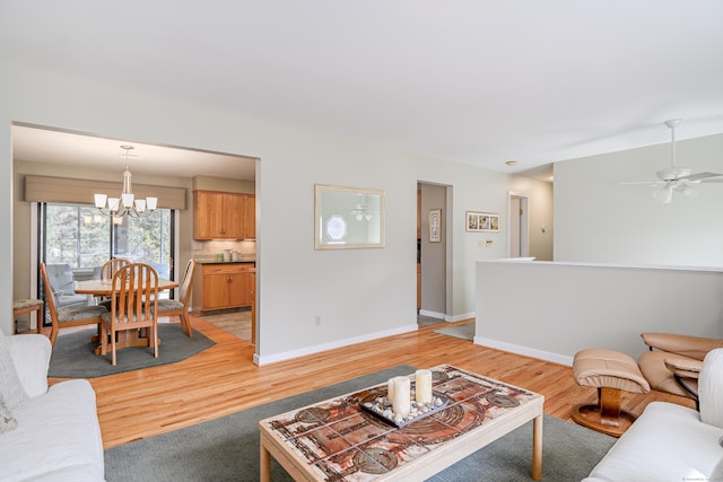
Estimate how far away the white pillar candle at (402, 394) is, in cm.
166.9
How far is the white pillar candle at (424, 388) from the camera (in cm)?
178.5
